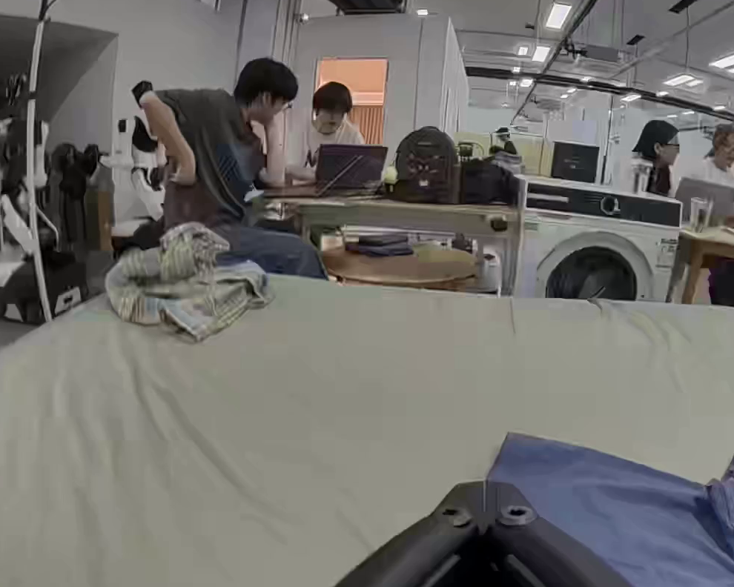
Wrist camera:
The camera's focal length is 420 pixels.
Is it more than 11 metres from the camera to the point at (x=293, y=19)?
No
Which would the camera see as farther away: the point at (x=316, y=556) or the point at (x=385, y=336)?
The point at (x=385, y=336) is farther.
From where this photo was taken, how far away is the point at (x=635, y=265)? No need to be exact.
Around 1.27 metres.
